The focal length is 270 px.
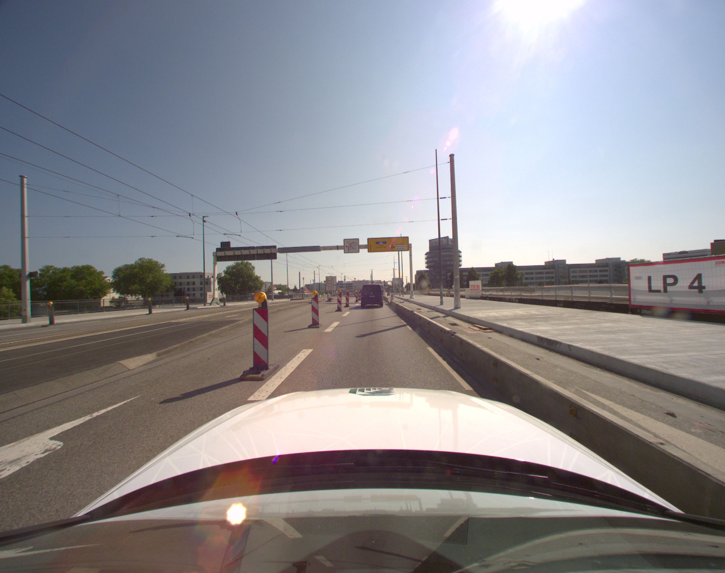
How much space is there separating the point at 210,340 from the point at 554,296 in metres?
17.6

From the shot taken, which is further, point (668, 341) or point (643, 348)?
point (668, 341)

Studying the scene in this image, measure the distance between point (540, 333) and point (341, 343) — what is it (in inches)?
215

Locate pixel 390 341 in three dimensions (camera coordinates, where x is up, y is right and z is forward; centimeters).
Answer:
(-159, 64, 770)

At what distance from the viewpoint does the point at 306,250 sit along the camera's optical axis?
3861cm

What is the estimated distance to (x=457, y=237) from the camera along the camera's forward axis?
17003 millimetres

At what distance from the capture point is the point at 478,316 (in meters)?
12.0

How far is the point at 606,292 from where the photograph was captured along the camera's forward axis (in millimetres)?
12351

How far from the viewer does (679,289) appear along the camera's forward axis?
30.4 feet

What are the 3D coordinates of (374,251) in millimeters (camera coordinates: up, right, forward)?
(4608, 957, 38233)

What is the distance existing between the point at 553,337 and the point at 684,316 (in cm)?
646

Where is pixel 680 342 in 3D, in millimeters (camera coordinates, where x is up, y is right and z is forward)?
(-1190, 6534, 5665)

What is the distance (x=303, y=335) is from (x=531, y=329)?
720cm

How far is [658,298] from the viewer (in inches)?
395

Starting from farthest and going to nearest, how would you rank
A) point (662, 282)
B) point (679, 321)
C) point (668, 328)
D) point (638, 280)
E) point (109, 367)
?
point (638, 280) > point (662, 282) > point (679, 321) > point (668, 328) > point (109, 367)

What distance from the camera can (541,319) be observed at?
10.1 m

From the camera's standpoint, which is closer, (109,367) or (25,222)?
(109,367)

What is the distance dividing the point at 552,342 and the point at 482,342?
1.61 m

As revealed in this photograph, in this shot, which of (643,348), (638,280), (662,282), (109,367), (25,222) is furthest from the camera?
(25,222)

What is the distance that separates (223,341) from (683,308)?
49.5 feet

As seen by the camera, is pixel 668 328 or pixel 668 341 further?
pixel 668 328

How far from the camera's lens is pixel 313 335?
9.14 metres

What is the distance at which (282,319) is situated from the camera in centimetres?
1428
